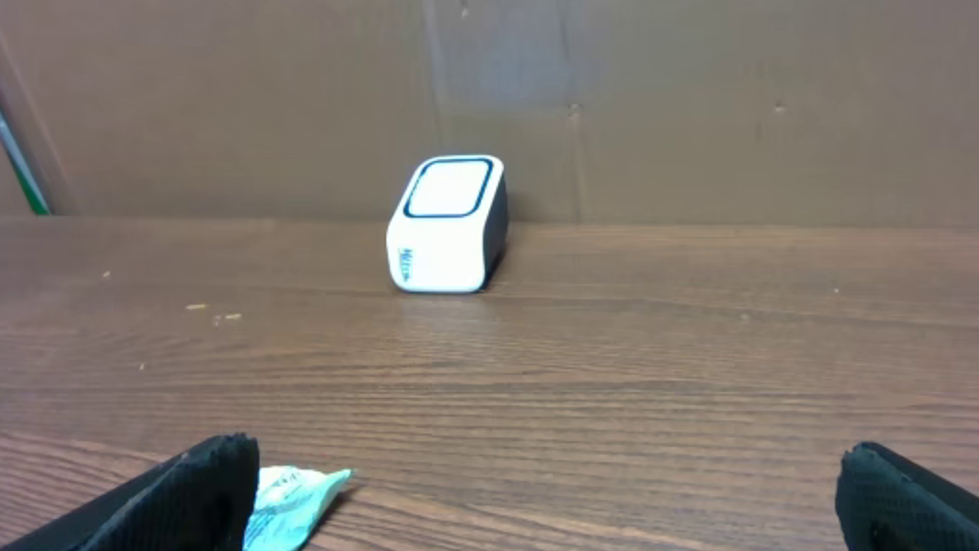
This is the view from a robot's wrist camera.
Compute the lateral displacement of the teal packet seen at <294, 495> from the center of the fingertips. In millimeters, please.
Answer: Probably 136 millimeters left.
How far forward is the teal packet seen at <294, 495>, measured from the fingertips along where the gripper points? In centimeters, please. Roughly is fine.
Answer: 17 centimeters forward.
